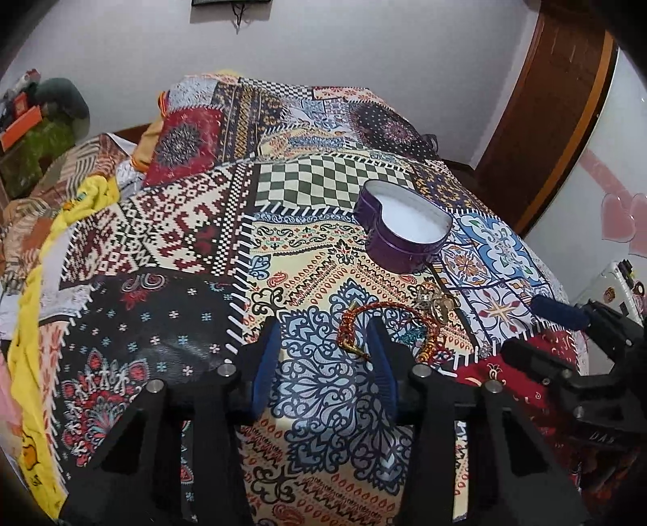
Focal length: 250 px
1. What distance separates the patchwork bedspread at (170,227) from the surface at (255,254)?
Approximately 91 millimeters
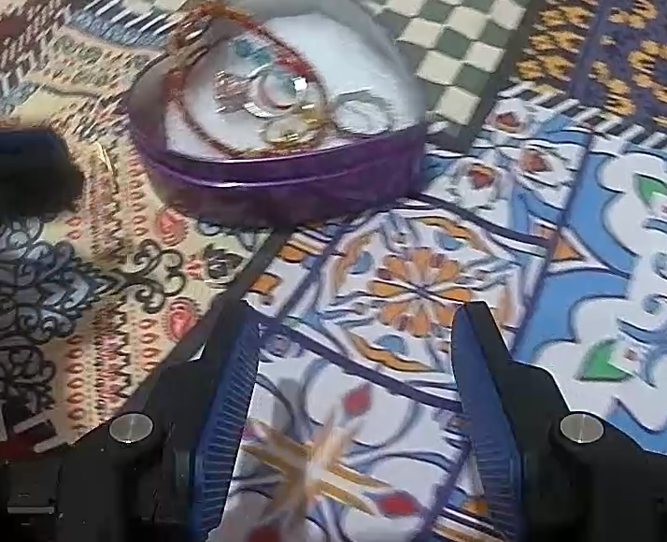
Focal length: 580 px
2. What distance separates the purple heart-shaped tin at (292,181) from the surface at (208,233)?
Approximately 37 millimeters
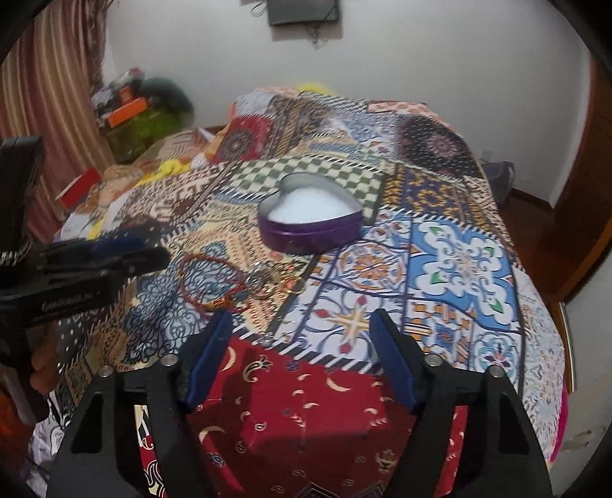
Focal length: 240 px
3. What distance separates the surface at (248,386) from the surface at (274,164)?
Approximately 285 millimeters
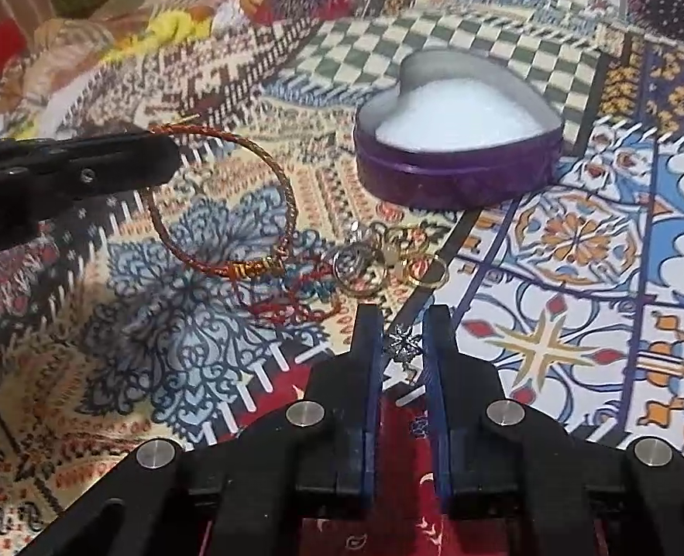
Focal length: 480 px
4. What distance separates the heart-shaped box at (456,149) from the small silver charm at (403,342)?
Approximately 86 millimeters
